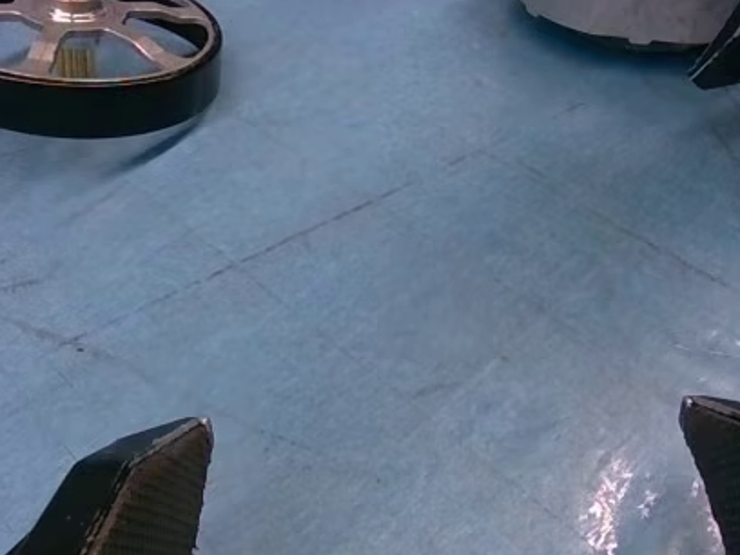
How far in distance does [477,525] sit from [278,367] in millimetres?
54

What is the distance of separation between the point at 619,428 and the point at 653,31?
141 millimetres

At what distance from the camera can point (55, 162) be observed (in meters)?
0.209

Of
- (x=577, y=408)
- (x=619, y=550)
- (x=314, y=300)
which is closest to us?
(x=619, y=550)

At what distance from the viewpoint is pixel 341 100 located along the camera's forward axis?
22.2 cm

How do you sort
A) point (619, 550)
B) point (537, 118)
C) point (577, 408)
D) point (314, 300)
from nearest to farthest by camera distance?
point (619, 550), point (577, 408), point (314, 300), point (537, 118)

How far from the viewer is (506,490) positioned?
13.1 centimetres

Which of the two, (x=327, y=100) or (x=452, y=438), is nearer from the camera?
(x=452, y=438)

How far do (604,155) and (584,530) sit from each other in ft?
0.355

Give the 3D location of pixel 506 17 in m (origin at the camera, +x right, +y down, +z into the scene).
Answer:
(0.047, -0.089, 0.250)

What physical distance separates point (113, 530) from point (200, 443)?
30mm

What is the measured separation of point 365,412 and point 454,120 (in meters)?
0.102

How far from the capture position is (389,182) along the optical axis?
194 millimetres

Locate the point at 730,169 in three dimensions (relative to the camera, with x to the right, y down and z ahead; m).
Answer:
(0.095, -0.028, 0.188)

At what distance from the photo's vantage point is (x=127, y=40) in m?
0.211

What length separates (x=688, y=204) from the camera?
18.0cm

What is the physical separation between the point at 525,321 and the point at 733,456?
0.071 m

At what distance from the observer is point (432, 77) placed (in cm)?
22.8

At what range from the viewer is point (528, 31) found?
0.243 metres

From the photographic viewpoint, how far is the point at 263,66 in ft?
0.785

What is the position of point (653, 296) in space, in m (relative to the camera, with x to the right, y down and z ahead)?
(0.065, 0.005, 0.161)

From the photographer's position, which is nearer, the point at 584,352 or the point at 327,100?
the point at 584,352
